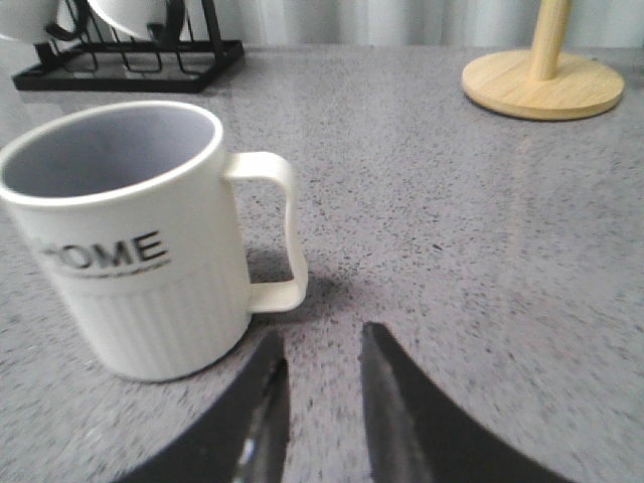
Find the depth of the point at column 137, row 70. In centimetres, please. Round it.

55 centimetres

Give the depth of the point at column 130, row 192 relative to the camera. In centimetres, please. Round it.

14 centimetres

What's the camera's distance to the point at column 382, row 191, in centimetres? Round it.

32 centimetres

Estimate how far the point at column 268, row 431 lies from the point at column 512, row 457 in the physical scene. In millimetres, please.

53 millimetres

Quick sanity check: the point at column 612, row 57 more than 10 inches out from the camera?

yes

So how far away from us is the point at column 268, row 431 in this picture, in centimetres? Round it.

10 centimetres

